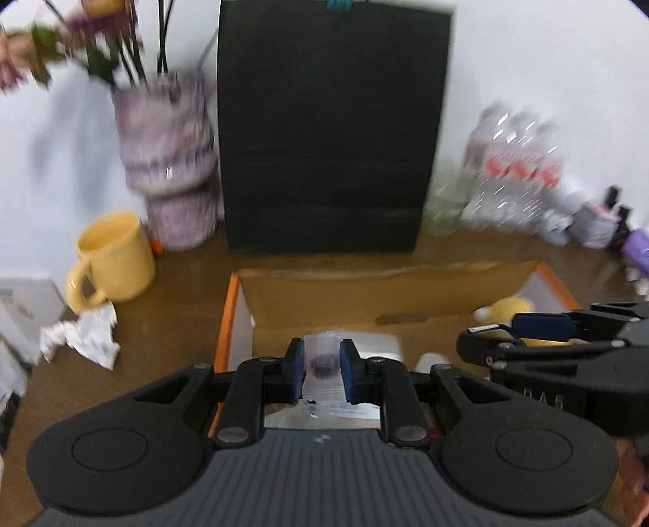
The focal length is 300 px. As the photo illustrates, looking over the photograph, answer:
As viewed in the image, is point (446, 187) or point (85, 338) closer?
point (85, 338)

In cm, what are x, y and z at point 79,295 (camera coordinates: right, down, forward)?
(-26.5, 2.6, 25.0)

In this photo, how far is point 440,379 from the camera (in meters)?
0.083

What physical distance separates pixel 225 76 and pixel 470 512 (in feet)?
1.150

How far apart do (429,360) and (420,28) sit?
13.22 inches

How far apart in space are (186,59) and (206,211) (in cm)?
22.9

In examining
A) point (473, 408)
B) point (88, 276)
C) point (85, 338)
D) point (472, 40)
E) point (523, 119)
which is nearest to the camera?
point (473, 408)

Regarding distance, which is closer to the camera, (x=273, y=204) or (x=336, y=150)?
(x=336, y=150)

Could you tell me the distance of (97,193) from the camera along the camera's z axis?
1.411 ft

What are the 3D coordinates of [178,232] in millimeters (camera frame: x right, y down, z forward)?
(-197, -53, 377)

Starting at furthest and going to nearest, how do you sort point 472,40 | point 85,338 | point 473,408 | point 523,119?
point 523,119, point 472,40, point 85,338, point 473,408

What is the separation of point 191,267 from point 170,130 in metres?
0.175

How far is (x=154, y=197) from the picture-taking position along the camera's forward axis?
1.086 ft

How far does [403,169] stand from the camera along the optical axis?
33.3 cm

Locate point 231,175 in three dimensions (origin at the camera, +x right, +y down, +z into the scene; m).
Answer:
(-0.105, -0.110, 0.324)

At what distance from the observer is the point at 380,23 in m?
0.230

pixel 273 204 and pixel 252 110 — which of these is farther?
pixel 273 204

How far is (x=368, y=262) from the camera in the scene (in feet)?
1.279

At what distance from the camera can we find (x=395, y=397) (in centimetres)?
7.5

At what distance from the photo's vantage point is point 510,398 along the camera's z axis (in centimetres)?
6.6

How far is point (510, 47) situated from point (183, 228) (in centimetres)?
56.7

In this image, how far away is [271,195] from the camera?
0.346 meters

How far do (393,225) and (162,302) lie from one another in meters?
0.299
